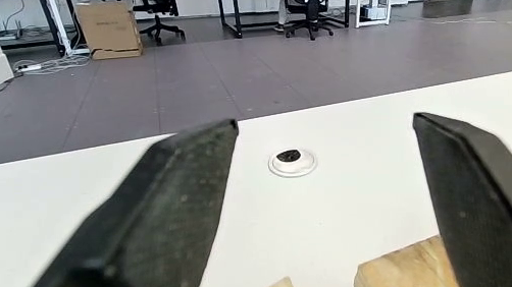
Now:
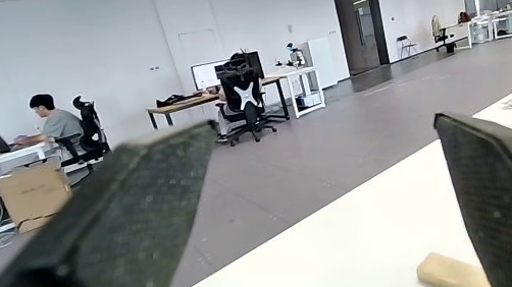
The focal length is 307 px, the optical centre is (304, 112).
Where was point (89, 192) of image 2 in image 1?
on the gripper
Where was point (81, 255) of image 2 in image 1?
on the gripper
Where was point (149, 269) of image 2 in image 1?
on the gripper
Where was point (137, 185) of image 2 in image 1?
on the gripper
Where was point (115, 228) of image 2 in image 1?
on the gripper
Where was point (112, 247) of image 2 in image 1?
on the gripper
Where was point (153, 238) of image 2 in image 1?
on the gripper
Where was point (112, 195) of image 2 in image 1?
on the gripper
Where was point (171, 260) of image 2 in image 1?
on the gripper
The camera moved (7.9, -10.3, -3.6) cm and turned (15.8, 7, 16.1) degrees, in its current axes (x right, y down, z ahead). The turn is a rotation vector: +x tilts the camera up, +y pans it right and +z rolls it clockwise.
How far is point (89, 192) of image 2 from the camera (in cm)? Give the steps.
In image 1: it moves with the camera, so can't triangulate
Depth ≈ 5.7 cm
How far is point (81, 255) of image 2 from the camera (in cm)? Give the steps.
In image 1: it moves with the camera, so can't triangulate
Depth ≈ 5.0 cm
